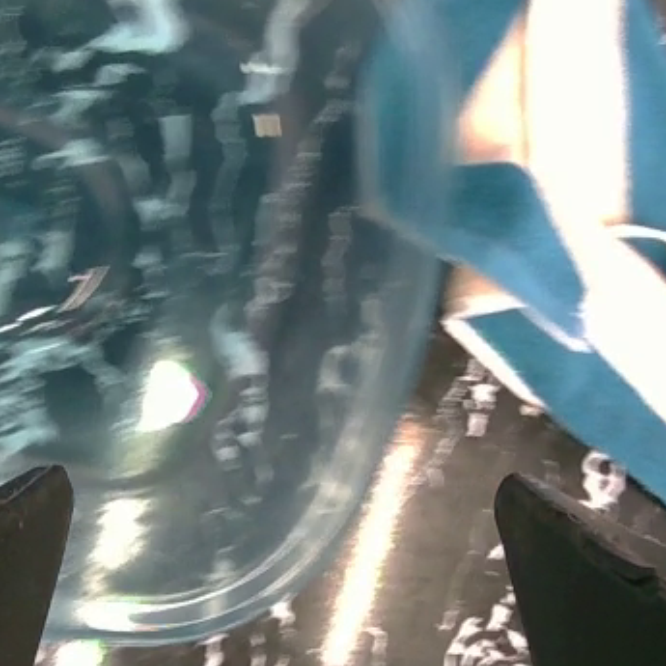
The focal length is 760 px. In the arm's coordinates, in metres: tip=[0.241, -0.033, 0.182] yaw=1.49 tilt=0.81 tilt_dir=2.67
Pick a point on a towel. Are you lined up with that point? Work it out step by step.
Towel: pixel (609, 292)
Spot straight below the gripper: (127, 385)
Error right in the picture ~ 0.224 m
Error up in the picture ~ 0.041 m
Picture right, in the arm's axes = (cos(yaw), sin(yaw)) = (cos(1.49), sin(1.49)) = (0.081, 0.997)
Picture up, in the arm's axes = (-sin(yaw), cos(yaw)) = (-0.997, 0.081)
Move = error right * picture right + error up * picture up = 0.224 * (0.081, 0.997) + 0.041 * (-0.997, 0.081) = (-0.023, 0.227) m
Target = tip + move = (0.241, -0.033) + (-0.023, 0.227) = (0.218, 0.194) m
Distance to move = sqrt((-0.023)**2 + 0.227**2) = 0.228 m
Lined up (within 0.02 m)? 0.228 >= 0.02, so no
